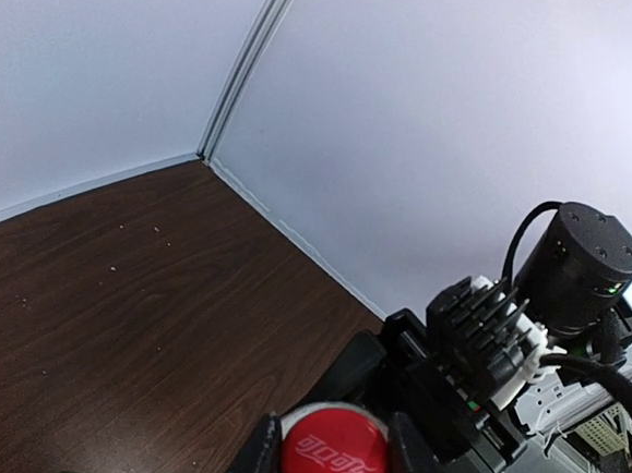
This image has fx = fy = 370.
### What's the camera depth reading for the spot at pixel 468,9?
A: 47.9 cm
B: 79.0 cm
A: 47.9 cm

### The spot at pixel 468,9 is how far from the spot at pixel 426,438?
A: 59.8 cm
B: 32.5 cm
A: 59.8 cm

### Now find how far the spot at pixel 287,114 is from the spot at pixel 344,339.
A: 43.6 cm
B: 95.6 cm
A: 43.6 cm

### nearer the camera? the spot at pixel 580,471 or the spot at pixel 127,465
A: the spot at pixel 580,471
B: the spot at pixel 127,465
B: the spot at pixel 127,465

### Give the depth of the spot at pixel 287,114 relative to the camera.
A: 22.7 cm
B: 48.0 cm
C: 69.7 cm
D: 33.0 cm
C: 69.7 cm

